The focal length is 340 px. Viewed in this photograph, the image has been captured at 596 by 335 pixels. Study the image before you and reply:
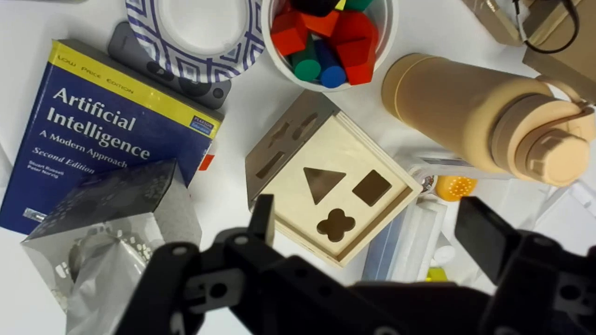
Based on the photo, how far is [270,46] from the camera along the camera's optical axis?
14.63 inches

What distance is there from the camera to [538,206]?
602mm

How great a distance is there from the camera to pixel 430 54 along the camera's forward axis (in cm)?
47.0

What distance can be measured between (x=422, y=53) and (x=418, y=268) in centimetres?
29.9

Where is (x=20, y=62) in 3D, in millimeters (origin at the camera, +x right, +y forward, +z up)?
(-316, 386, 120)

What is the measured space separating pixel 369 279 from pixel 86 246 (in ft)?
1.415

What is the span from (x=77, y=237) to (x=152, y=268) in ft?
0.827

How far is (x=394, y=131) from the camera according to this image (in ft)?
1.677

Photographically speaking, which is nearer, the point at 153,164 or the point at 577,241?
the point at 153,164

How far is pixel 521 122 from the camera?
0.886ft

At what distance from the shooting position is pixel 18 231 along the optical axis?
422 millimetres

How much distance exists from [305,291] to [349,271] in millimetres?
560

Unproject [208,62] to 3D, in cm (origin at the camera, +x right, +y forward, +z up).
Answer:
(-11.1, 40.9, 12.8)

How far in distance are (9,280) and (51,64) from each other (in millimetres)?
350

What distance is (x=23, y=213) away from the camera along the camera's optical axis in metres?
0.414

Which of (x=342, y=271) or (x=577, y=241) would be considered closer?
(x=342, y=271)

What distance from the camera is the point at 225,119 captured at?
45.5 centimetres

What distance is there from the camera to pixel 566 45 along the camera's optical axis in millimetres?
404

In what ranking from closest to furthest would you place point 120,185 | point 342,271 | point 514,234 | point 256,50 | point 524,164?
point 514,234 → point 524,164 → point 120,185 → point 256,50 → point 342,271

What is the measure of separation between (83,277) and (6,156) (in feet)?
0.862

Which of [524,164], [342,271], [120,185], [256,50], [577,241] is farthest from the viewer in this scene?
[577,241]

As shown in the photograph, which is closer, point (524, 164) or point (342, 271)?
point (524, 164)

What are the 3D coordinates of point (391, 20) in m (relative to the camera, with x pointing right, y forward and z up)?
(0.103, 0.387, 0.168)
